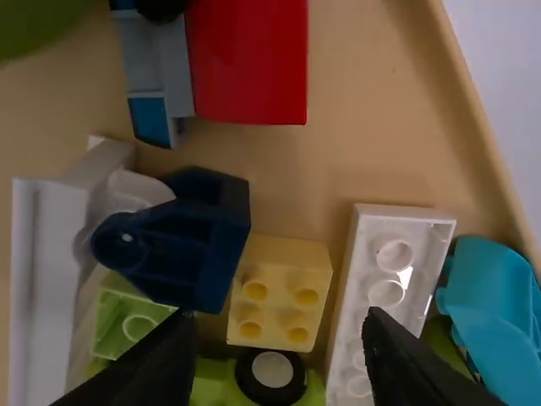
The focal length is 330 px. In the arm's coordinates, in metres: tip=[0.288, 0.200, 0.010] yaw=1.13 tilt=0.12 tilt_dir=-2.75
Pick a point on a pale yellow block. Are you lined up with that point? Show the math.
Pale yellow block: pixel (279, 292)
Where the gripper would land: (283, 290)
Error right in the picture ≈ -0.002 m
Error up in the picture ≈ -0.001 m
Picture right, in the arm's axes = (cos(yaw), sin(yaw)) = (cos(1.13), sin(1.13)) = (0.427, 0.904)
Picture up, in the arm's axes = (-sin(yaw), cos(yaw)) = (-0.904, 0.427)
Move = error right × picture right + error up × picture up = -0.002 × (0.427, 0.904) + (-0.001) × (-0.904, 0.427) = (0.000, -0.002) m
New position = tip + move = (0.288, 0.200) + (0.000, -0.002) = (0.288, 0.198) m
Length of the move = √(0.000² + (-0.002)²) = 0.002 m
Lined up (within 0.02 m)? 0.002 < 0.02, so yes
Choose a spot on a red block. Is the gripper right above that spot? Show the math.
Red block: pixel (249, 63)
Where the gripper would land: (283, 290)
Error right in the picture ≈ -0.008 m
Error up in the picture ≈ 0.070 m
Picture right, in the arm's axes = (cos(yaw), sin(yaw)) = (cos(1.13), sin(1.13)) = (0.427, 0.904)
Picture up, in the arm's axes = (-sin(yaw), cos(yaw)) = (-0.904, 0.427)
Move = error right × picture right + error up × picture up = -0.008 × (0.427, 0.904) + 0.070 × (-0.904, 0.427) = (-0.067, 0.023) m
New position = tip + move = (0.288, 0.200) + (-0.067, 0.023) = (0.221, 0.223) m
Length of the move = √((-0.067)² + 0.023²) = 0.071 m
Lined up (within 0.02 m)? 0.071 ≥ 0.02, so no
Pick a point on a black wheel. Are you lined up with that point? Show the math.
Black wheel: pixel (270, 375)
Where the gripper would land: (283, 290)
Error right in the picture ≈ -0.006 m
Error up in the picture ≈ -0.044 m
Picture right, in the arm's axes = (cos(yaw), sin(yaw)) = (cos(1.13), sin(1.13)) = (0.427, 0.904)
Picture up, in the arm's axes = (-sin(yaw), cos(yaw)) = (-0.904, 0.427)
Move = error right × picture right + error up × picture up = -0.006 × (0.427, 0.904) + (-0.044) × (-0.904, 0.427) = (0.037, -0.024) m
New position = tip + move = (0.288, 0.200) + (0.037, -0.024) = (0.325, 0.176) m
Length of the move = √(0.037² + (-0.024)²) = 0.044 m
Lined up (within 0.02 m)? 0.044 ≥ 0.02, so no
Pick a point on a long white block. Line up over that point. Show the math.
Long white block: pixel (385, 292)
Where the gripper would land: (283, 290)
Error right in the picture ≈ 0.037 m
Error up in the picture ≈ -0.008 m
Picture right, in the arm's axes = (cos(yaw), sin(yaw)) = (cos(1.13), sin(1.13)) = (0.427, 0.904)
Picture up, in the arm's axes = (-sin(yaw), cos(yaw)) = (-0.904, 0.427)
Move = error right × picture right + error up × picture up = 0.037 × (0.427, 0.904) + (-0.008) × (-0.904, 0.427) = (0.023, 0.030) m
New position = tip + move = (0.288, 0.200) + (0.023, 0.030) = (0.311, 0.230) m
Length of the move = √(0.023² + 0.030²) = 0.038 m
Lined up to begin with (within 0.02 m)? 0.038 ≥ 0.02, so no
